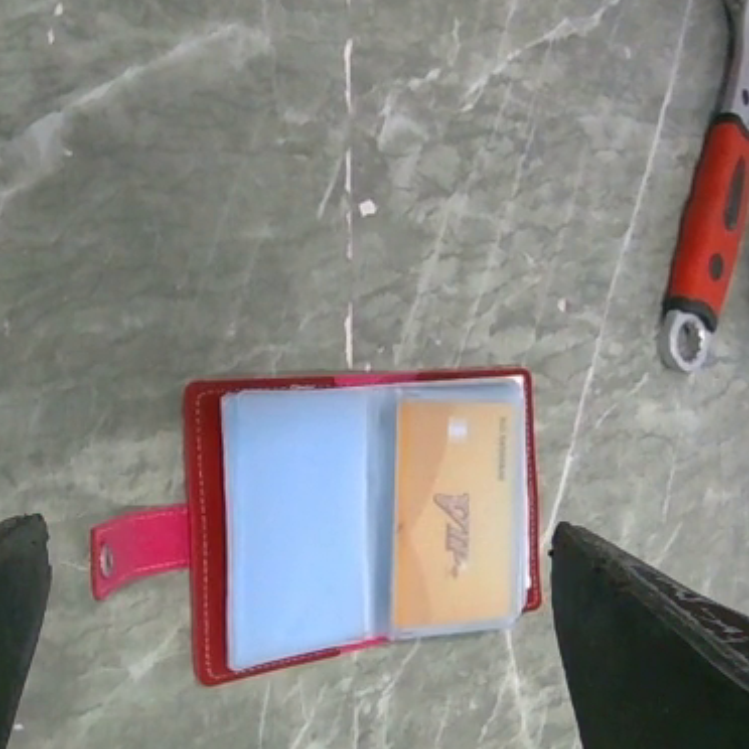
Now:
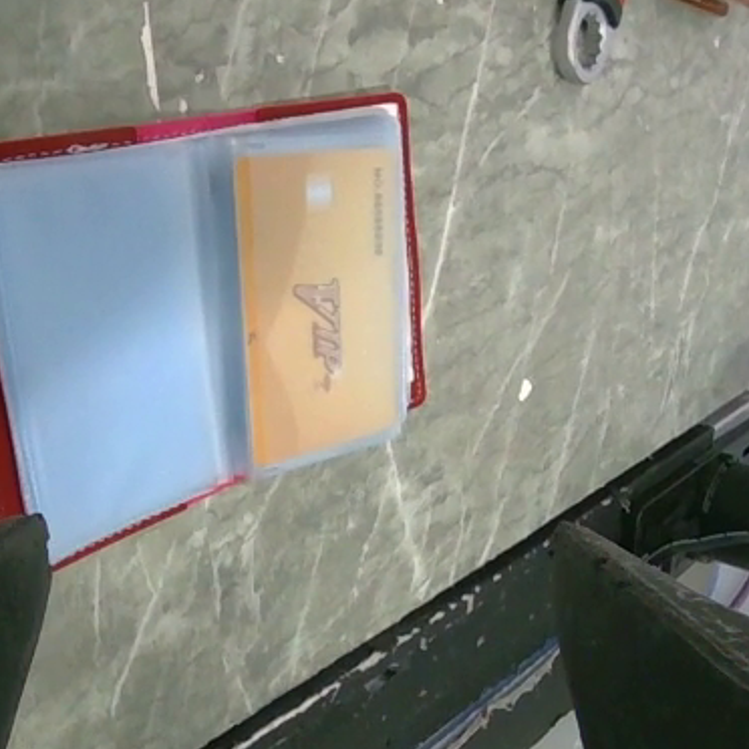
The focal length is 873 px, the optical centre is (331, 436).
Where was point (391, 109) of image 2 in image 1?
[518, 379]
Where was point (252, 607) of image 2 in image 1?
out of view
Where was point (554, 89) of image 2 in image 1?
[661, 376]
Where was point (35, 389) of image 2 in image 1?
[245, 541]
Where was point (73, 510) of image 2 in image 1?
[257, 635]
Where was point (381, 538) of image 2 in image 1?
[499, 725]
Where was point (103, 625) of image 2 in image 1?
[265, 736]
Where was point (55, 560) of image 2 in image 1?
[237, 669]
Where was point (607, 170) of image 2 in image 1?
[715, 442]
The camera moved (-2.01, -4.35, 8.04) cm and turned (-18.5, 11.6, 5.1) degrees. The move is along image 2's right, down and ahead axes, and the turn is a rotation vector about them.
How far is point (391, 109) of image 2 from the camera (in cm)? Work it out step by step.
Match in image 1: (518, 379)
Lens distortion: small
Without the rotation = (518, 379) rotated by (18.5, -11.6, -5.1) degrees = (325, 73)
Shift in x = 325 − 391 = -66 px
Pixels from centre = 325 − 331 = -6 px
Depth = (focal length × move right − pixels from centre × move ahead) / shift = (873 × (-2.01) − (-6) × 8.04) / (-66) = (-1754.73 − (-48.24)) / (-66) = -1706.49 / (-66) = 25.9 cm
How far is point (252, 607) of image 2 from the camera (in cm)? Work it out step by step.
Match in image 1: out of view, so can't triangulate
Estimated depth ≈ 28.4 cm
